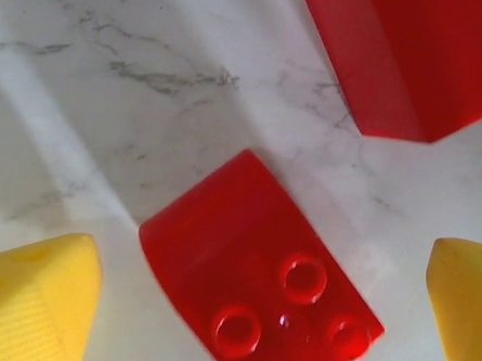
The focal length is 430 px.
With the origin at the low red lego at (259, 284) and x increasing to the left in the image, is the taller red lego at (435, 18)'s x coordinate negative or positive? Negative.
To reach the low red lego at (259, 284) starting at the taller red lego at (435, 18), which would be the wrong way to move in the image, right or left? Right.
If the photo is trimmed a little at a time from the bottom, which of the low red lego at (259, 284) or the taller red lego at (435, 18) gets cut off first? The low red lego.
